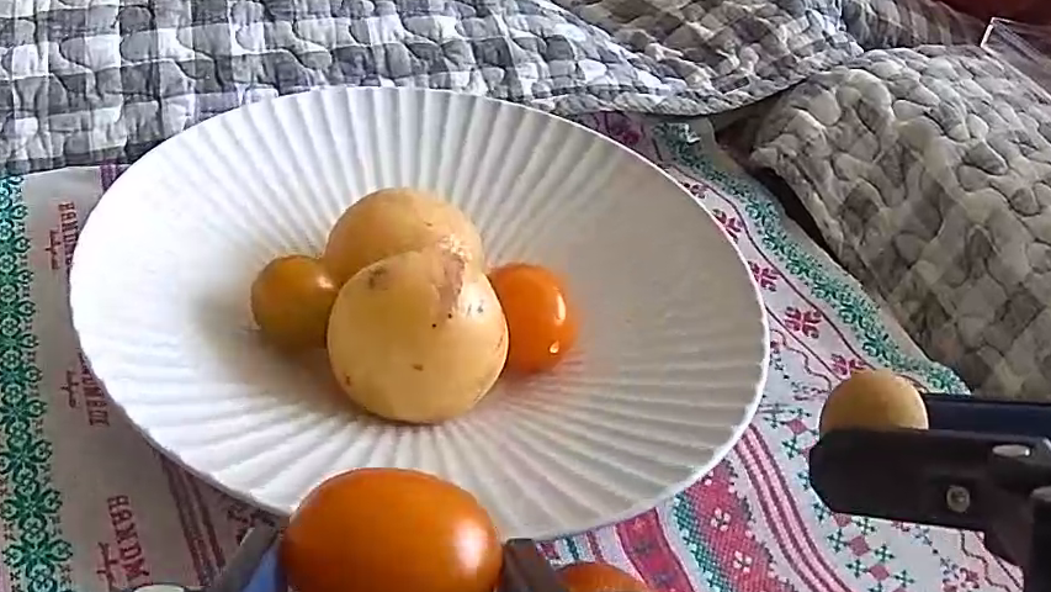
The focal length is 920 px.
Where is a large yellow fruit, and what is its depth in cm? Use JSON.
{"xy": [414, 327], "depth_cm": 24.6}
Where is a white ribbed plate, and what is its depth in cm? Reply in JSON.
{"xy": [585, 444], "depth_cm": 24.8}
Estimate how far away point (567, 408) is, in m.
0.271
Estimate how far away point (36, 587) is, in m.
0.222
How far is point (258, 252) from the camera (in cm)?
31.0
